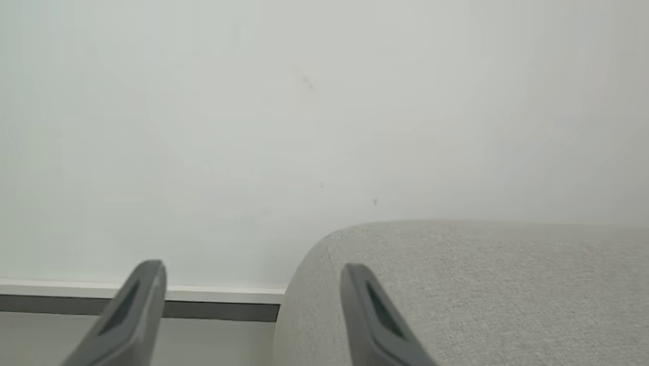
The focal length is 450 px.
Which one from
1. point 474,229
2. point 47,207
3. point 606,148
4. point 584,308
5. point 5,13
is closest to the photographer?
point 584,308

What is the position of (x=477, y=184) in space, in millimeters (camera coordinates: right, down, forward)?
(240, 5, 757)

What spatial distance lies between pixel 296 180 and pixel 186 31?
0.263 m

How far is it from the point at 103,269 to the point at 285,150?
1.232 feet

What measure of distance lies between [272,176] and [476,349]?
45.6cm

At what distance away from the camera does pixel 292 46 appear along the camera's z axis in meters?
0.635

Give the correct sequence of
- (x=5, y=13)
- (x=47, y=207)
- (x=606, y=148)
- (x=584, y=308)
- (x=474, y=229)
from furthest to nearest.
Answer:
(x=606, y=148) > (x=47, y=207) > (x=5, y=13) > (x=474, y=229) > (x=584, y=308)

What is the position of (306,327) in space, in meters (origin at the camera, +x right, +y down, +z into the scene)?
(-0.016, 0.129, 0.393)

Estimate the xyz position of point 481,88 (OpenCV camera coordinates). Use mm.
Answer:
(219, -132, 696)

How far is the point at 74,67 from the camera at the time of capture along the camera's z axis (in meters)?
0.596

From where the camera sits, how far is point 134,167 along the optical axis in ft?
2.170

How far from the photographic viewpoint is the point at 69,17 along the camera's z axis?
57.5 centimetres

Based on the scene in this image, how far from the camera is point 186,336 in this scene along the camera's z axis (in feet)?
2.433

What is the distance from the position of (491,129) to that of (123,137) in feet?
1.795

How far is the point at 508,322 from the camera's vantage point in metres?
0.321

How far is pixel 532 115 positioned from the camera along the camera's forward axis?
72.1 cm

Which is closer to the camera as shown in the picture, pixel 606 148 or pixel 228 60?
pixel 228 60

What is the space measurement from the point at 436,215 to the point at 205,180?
38.2 centimetres

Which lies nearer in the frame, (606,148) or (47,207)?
(47,207)

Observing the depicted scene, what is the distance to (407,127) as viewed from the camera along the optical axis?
70.3 cm

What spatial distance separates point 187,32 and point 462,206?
0.499 m

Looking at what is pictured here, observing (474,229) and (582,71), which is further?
(582,71)

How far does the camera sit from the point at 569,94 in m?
0.715
